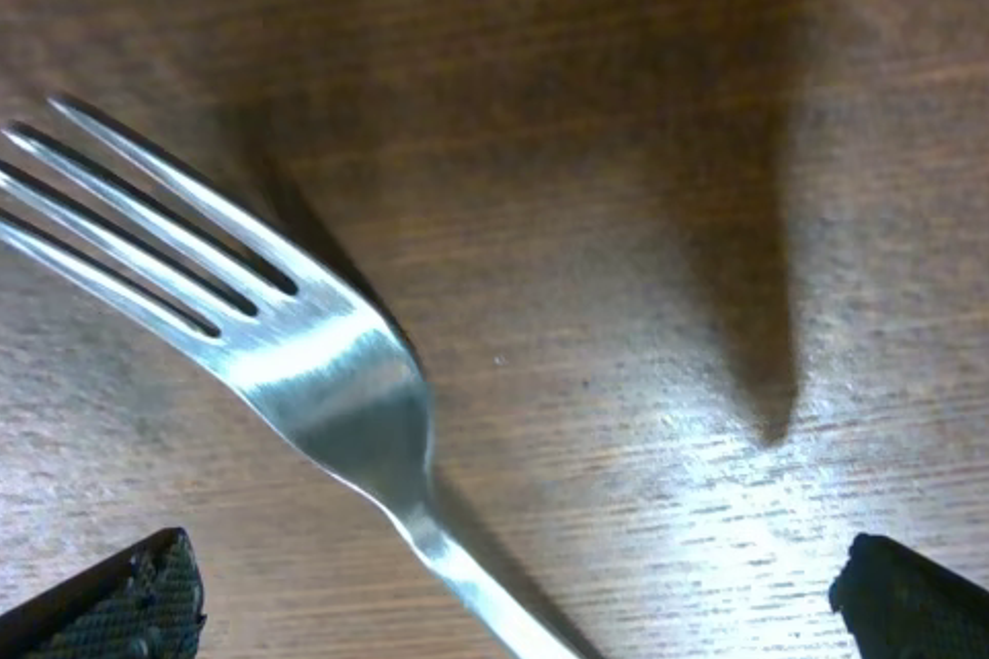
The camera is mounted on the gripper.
Should the end effector go left or right so it's aligned with the fork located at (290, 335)? Reply in plain English. From what I can see, left.
State the up/down offset of the fork from the gripper's pointing line in the gripper's frame. Roughly is fine. Reply in plain English. About 3 centimeters up.
